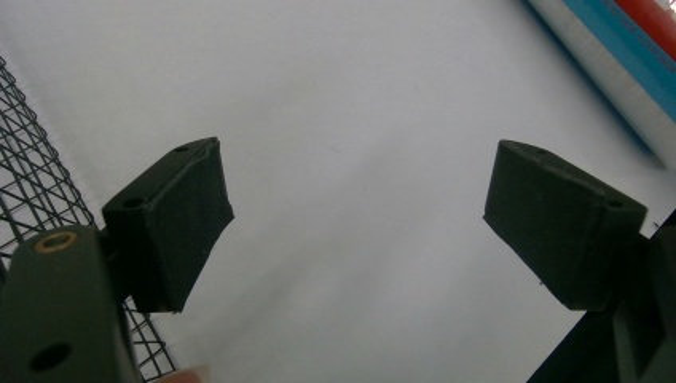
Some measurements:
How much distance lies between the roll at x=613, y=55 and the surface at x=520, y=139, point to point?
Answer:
6.1 centimeters
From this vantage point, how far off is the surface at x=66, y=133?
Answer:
17.3 centimeters
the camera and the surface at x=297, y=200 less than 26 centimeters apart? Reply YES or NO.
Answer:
YES
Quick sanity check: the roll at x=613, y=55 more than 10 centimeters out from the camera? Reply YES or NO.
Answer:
YES
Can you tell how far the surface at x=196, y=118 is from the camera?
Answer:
18.1 centimeters
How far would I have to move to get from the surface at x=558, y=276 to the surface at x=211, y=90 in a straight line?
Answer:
17.8 centimeters
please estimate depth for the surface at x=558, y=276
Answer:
7.9 centimeters
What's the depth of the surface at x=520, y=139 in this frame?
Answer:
19.1 centimeters
